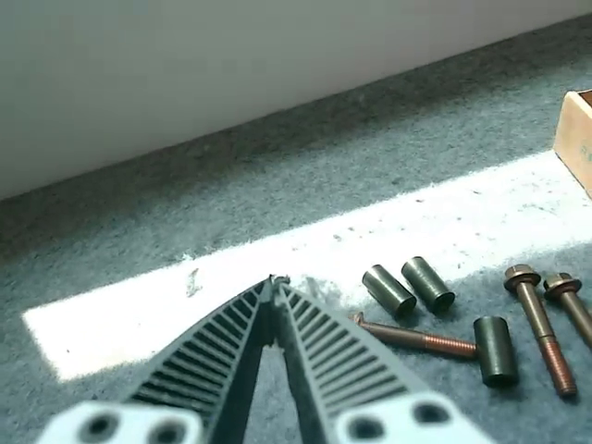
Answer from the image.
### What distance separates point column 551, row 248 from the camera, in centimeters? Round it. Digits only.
27

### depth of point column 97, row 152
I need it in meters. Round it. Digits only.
0.48

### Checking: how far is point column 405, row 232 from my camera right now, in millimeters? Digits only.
310

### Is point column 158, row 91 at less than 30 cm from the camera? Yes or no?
no

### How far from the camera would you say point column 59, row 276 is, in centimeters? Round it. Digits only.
37

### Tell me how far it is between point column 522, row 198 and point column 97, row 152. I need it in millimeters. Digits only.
431

